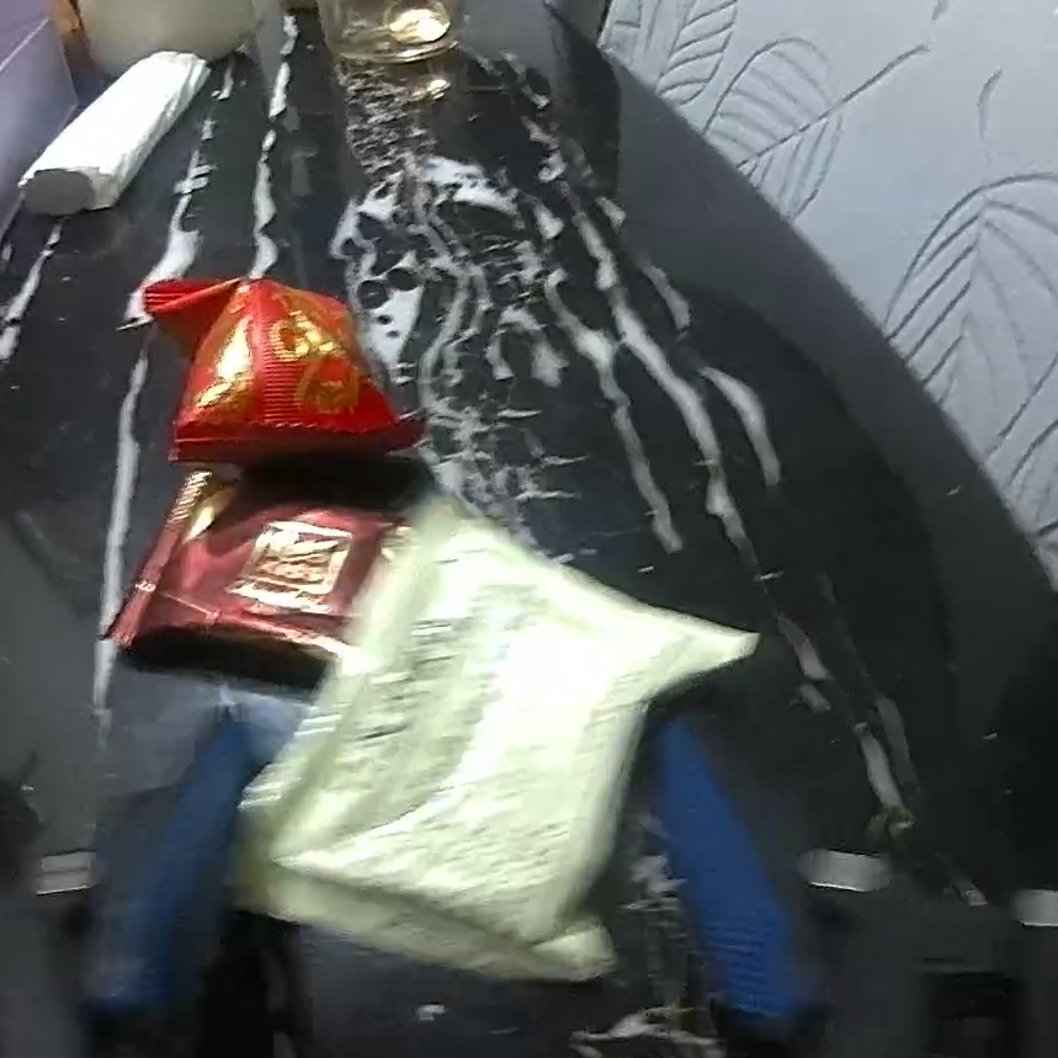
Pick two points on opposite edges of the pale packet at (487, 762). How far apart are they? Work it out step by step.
Physical size ≈ 5.4 cm
Edge pixels: (320, 687), (619, 823)
Apparent size = √((619 - 320)² + (823 - 687)²) = 328 px
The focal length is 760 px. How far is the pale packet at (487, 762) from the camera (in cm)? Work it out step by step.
Distance from the camera = focal length × physical size / apparent size = 760 × 5.4 / 328 = 12.5 cm
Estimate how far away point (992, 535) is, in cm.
14.8
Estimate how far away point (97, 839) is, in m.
0.114
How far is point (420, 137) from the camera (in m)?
0.267
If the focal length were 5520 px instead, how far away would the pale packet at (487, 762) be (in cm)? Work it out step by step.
Distance from the camera = focal length × physical size / apparent size = 5520 × 5.4 / 328 = 90.9 cm
